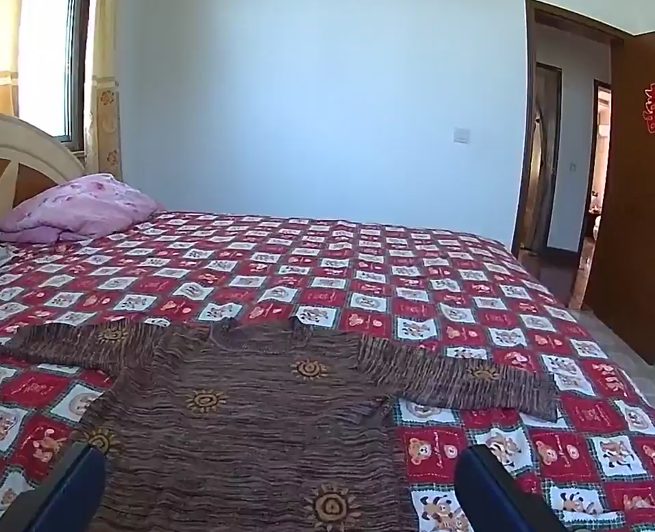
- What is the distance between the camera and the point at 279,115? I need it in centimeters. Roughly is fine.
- 246 cm
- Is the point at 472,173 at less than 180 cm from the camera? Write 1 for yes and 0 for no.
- 0
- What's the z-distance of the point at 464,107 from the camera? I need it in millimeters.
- 2396 mm
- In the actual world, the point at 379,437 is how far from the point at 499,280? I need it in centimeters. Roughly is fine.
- 77 cm
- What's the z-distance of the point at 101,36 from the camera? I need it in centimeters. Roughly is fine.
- 173 cm
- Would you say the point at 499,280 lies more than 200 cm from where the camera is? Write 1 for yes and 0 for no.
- 0
